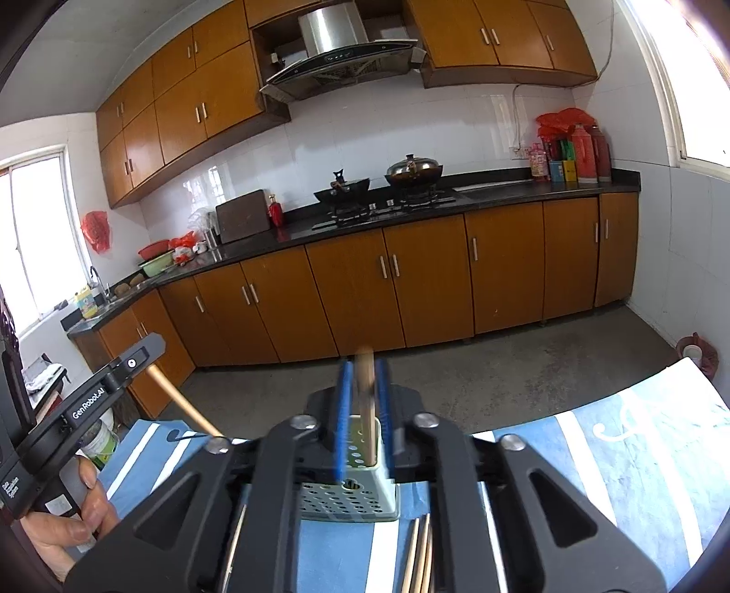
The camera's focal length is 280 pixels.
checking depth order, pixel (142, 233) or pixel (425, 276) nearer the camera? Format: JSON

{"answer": "pixel (425, 276)"}

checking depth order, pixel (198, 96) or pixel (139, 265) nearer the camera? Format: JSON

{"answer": "pixel (198, 96)"}

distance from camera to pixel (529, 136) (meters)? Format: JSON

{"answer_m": 1.42}

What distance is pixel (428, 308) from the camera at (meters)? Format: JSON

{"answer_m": 1.41}

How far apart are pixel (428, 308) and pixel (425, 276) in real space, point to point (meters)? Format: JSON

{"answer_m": 0.18}

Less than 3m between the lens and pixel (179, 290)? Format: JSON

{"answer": true}

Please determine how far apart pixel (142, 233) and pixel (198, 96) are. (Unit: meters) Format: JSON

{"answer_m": 1.44}

